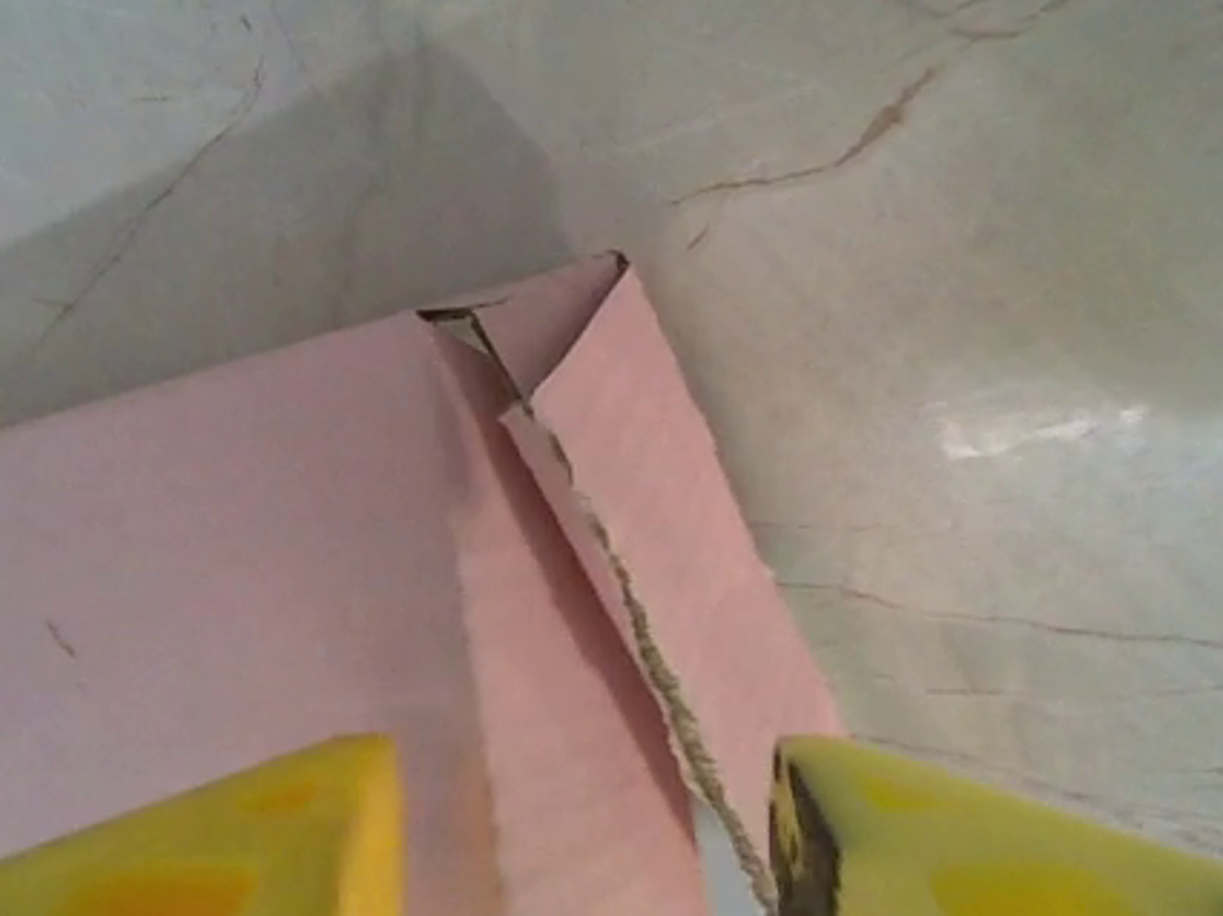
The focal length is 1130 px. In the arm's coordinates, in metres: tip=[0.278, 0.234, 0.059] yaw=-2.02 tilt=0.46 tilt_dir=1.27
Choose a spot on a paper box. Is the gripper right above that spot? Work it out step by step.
Paper box: pixel (443, 529)
Going straight down, the gripper lands at: (740, 529)
Error right in the picture ≈ -0.025 m
Error up in the picture ≈ 0.006 m
Picture right, in the arm's axes = (cos(yaw), sin(yaw)) = (cos(-2.02), sin(-2.02)) = (-0.434, -0.901)
Picture up, in the arm's axes = (-sin(yaw), cos(yaw)) = (0.901, -0.434)
Move = error right × picture right + error up × picture up = -0.025 × (-0.434, -0.901) + 0.006 × (0.901, -0.434) = (0.016, 0.020) m
Goal = tip + move = (0.278, 0.234) + (0.016, 0.020) = (0.294, 0.254) m
Length of the move = √(0.016² + 0.020²) = 0.026 m
Lined up (within 0.02 m)? 0.026 ≥ 0.02, so no
